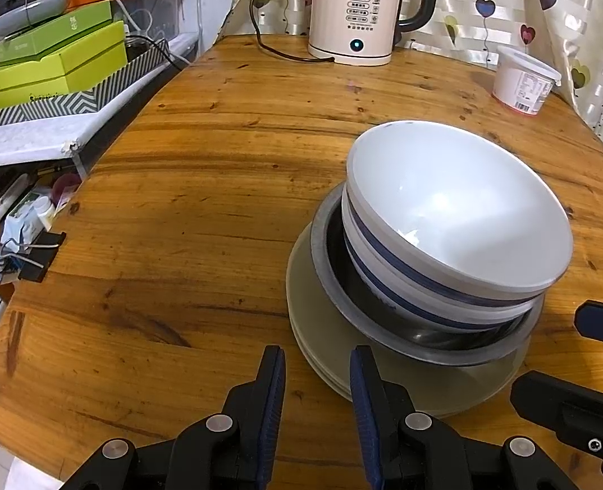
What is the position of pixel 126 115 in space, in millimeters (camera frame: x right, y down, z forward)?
(-274, -205, 464)

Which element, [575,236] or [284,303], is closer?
[284,303]

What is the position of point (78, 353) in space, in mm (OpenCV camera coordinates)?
(-145, 67, 182)

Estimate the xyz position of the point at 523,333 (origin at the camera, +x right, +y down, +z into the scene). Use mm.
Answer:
(102, 39, 131)

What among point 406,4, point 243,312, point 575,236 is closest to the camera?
point 243,312

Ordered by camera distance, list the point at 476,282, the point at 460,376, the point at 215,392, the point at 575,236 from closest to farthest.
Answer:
the point at 476,282 → the point at 460,376 → the point at 215,392 → the point at 575,236

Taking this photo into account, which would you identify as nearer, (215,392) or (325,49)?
(215,392)

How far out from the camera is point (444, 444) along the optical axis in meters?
0.064

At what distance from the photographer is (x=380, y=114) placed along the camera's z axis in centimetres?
38.2

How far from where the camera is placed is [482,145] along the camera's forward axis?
17.1cm

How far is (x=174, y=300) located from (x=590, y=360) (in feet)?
1.004

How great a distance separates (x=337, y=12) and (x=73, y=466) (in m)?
0.599

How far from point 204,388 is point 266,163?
0.666 feet

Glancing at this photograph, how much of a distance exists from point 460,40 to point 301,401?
30.27 inches

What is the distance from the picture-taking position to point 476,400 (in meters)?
0.140

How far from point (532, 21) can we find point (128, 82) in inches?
32.37

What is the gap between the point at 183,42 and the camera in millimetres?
610

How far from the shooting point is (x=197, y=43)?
66.2 centimetres

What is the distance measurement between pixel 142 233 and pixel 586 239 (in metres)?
0.415

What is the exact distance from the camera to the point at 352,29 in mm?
455

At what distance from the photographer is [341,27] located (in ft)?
1.500

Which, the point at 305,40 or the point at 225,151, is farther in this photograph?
the point at 305,40

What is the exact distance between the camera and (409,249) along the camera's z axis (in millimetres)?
109
